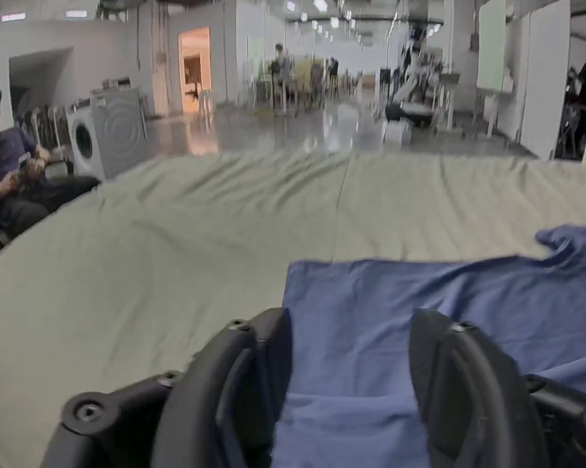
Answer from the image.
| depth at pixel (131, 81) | 5.73 metres |
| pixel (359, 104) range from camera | 5.53 metres |
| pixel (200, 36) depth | 5.73 metres |
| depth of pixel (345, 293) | 0.36 metres |
